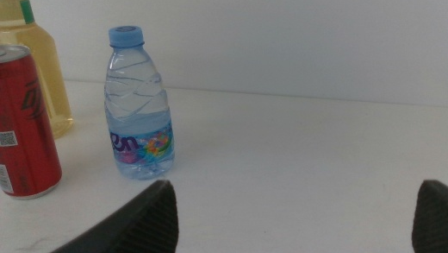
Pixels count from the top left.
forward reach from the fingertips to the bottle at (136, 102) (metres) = 0.275
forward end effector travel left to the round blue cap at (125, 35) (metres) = 0.280
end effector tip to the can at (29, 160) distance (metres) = 0.371
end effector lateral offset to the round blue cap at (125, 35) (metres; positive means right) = -0.154
